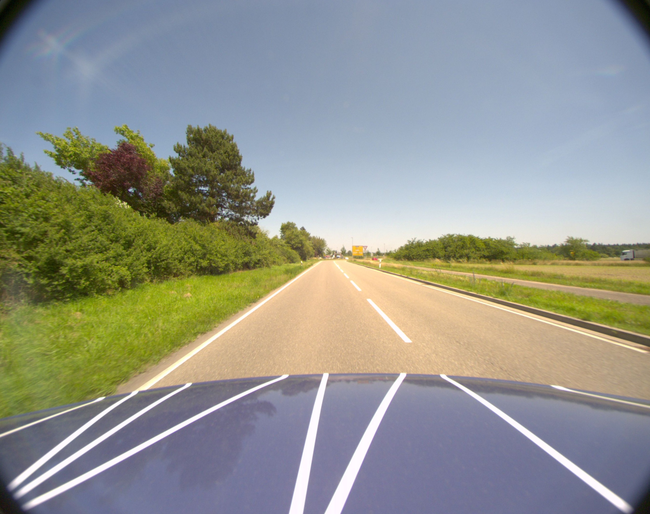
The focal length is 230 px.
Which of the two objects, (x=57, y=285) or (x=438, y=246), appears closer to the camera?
(x=57, y=285)

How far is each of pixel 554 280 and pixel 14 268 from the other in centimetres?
2243

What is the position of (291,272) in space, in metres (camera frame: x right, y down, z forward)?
(-2.63, 0.94, 17.01)

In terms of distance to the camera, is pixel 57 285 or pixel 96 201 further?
pixel 96 201

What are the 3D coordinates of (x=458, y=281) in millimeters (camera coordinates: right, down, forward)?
(7477, 1222, 12926)

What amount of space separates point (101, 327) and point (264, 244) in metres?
23.7

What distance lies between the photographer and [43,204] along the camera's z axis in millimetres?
6827

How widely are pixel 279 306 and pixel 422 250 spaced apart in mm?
66969

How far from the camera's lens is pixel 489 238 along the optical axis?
6438 centimetres

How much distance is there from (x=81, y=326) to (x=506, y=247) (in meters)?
73.1

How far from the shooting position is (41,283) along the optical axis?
6.04 meters

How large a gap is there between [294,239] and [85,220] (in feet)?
181

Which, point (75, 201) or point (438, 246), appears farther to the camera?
point (438, 246)

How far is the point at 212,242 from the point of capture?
14.3 meters

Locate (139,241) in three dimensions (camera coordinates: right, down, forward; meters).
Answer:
(-7.76, -0.75, 9.49)

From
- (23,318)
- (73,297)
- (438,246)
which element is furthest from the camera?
(438,246)

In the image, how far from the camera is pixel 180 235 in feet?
42.6

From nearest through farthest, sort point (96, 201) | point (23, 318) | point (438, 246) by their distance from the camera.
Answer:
point (23, 318) < point (96, 201) < point (438, 246)

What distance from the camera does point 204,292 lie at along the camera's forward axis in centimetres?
961

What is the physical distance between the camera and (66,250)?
22.2 feet

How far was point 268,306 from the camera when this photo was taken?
7.83m

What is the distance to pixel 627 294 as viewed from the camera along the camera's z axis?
9183 mm

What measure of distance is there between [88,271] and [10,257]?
4.60 ft
